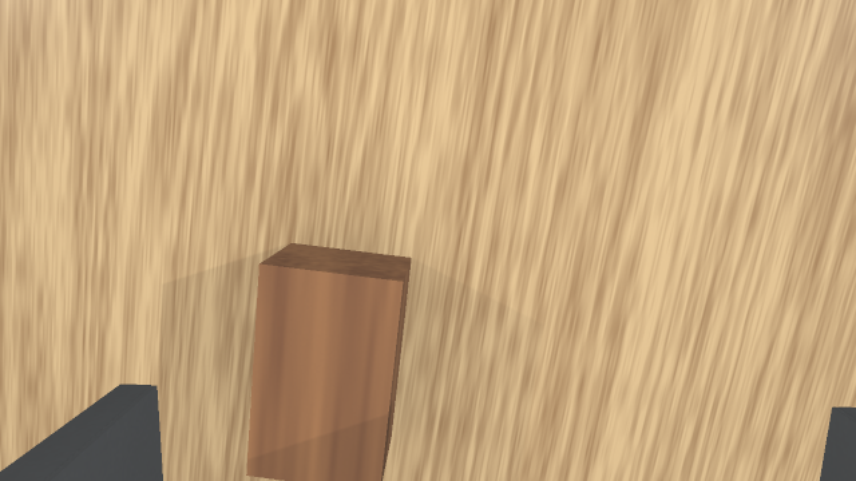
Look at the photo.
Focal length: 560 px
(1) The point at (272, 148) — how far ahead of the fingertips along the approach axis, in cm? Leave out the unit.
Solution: 7.5
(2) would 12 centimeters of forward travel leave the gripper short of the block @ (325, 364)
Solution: no
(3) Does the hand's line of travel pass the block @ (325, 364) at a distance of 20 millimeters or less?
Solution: no
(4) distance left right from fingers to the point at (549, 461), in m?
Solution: right: 0.025
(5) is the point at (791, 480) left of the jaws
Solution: no
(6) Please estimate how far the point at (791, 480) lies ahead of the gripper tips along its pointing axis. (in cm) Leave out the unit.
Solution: 7.0
